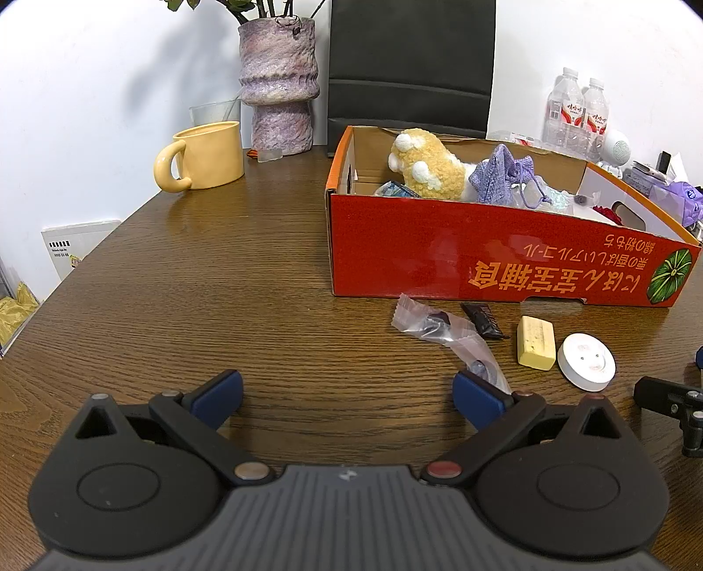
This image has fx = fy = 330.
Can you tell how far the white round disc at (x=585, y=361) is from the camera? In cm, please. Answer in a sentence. Judging by eye, the white round disc at (x=585, y=361) is 15.2cm from the camera.
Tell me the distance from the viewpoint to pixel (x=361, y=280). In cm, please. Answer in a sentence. Looking through the camera, pixel (x=361, y=280) is about 20.1cm away.
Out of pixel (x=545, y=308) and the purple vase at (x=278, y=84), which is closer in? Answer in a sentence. Of pixel (x=545, y=308) and the purple vase at (x=278, y=84), the one in front from the camera's view is pixel (x=545, y=308).
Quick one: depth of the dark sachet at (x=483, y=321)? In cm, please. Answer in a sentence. The photo places the dark sachet at (x=483, y=321) at a depth of 18.7cm.
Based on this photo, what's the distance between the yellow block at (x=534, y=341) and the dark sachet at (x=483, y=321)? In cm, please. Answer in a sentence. The real-world distance between the yellow block at (x=534, y=341) and the dark sachet at (x=483, y=321) is approximately 3.5cm.
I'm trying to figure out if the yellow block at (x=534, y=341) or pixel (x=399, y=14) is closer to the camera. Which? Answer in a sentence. From the camera's viewpoint, the closer of the yellow block at (x=534, y=341) and pixel (x=399, y=14) is the yellow block at (x=534, y=341).
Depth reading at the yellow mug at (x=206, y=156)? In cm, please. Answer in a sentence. Seen from the camera, the yellow mug at (x=206, y=156) lies at a depth of 36.2cm.
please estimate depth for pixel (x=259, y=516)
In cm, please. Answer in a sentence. The camera depth at pixel (x=259, y=516) is 4.5cm.
